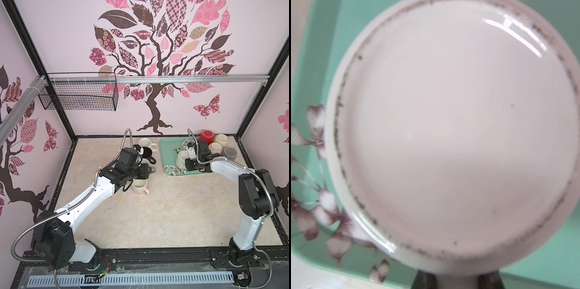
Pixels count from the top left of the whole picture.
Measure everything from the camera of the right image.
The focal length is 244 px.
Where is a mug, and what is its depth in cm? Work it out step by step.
Location: (457, 124)
Edge pixels: (366, 26), (552, 236)
Span in pixels = sqrt((552 - 366)^2 + (236 - 26)^2) = 281 px
Physical span: about 7.9 cm
Distance from the camera = focal length * physical span / span in pixels = 244 * 7.9 / 281 = 6.9 cm
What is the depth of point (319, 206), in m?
0.17
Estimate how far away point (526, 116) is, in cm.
7.3
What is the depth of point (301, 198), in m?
0.17
